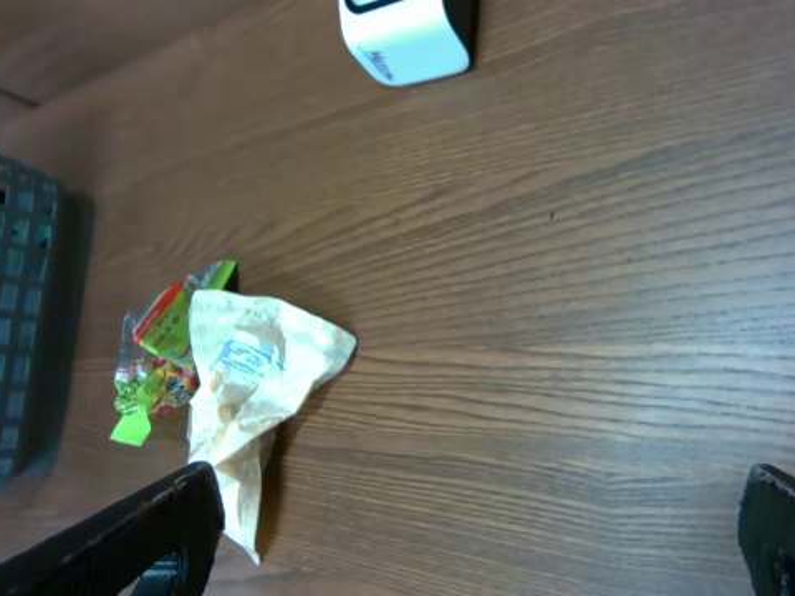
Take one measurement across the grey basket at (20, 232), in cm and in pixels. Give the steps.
Physical size ≈ 32.9 cm
Edge pixels: (20, 164), (20, 471)
Apparent size = 471 - 164 = 307 px
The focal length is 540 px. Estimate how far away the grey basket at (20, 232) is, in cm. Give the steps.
Distance from the camera = focal length * physical size / apparent size = 540 * 32.9 / 307 = 57.9 cm
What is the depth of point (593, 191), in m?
0.344
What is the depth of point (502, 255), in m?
0.367
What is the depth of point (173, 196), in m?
0.574
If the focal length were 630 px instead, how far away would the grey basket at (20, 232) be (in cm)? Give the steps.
Distance from the camera = focal length * physical size / apparent size = 630 * 32.9 / 307 = 67.5 cm
